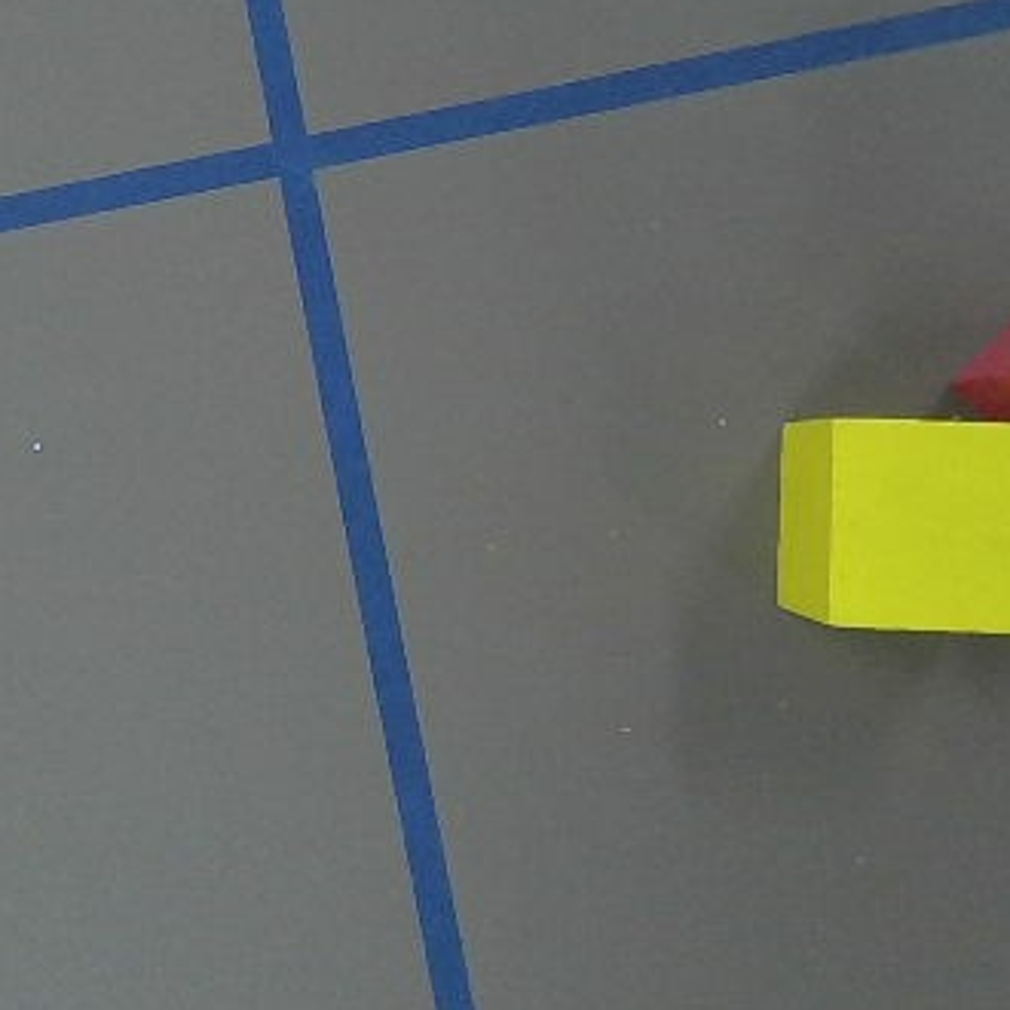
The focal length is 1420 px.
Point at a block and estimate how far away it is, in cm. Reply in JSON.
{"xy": [910, 521], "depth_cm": 33.3}
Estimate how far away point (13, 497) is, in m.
0.399
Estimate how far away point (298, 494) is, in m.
0.394
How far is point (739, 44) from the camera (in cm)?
39.5
